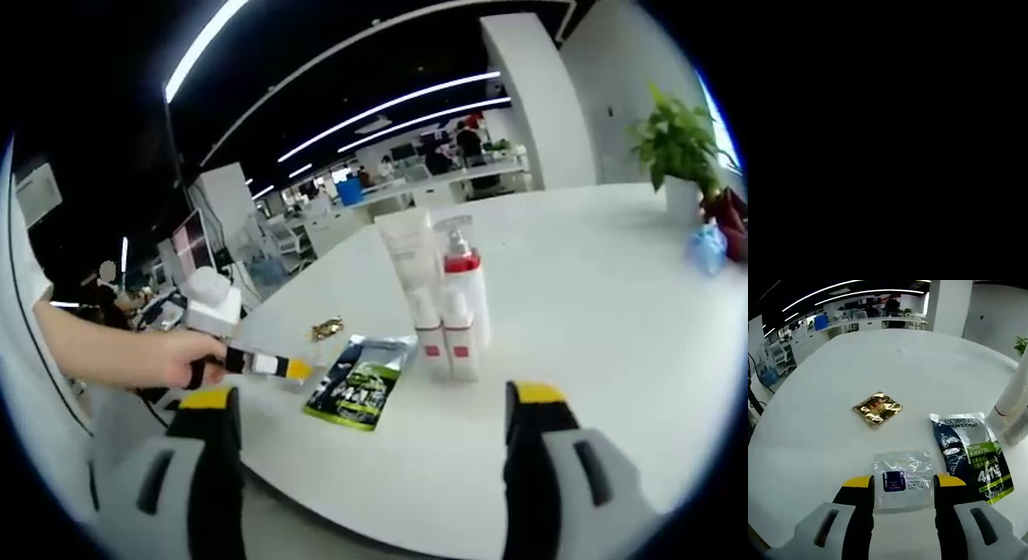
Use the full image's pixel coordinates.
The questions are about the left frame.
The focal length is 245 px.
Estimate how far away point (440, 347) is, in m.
0.235
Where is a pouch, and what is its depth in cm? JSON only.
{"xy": [362, 385], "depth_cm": 29.7}
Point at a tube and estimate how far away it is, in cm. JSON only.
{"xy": [408, 275], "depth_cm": 26.9}
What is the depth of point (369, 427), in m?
0.236
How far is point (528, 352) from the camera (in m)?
0.241
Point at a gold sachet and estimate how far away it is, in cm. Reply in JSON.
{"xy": [325, 330], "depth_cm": 46.6}
